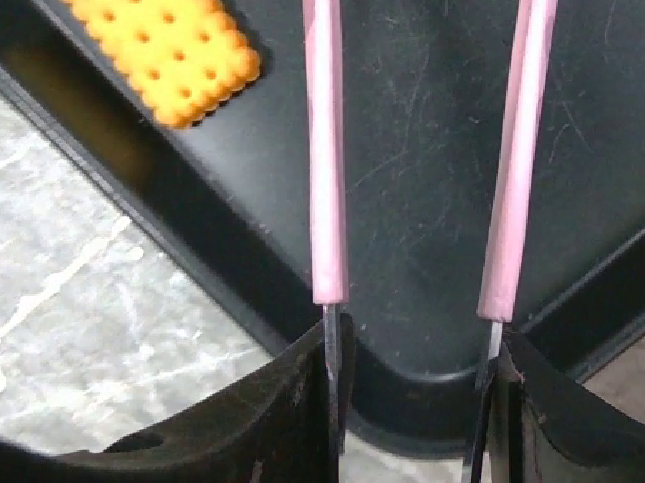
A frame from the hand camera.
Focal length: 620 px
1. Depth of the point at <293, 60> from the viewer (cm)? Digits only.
18.2
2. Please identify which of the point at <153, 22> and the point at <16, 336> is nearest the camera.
point at <153, 22>
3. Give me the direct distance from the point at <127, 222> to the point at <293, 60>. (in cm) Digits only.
6.9
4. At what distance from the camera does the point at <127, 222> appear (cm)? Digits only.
19.9
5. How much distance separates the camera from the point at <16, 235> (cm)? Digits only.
20.3
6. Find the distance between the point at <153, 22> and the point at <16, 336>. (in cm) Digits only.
10.6
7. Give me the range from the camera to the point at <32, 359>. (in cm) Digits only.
21.3
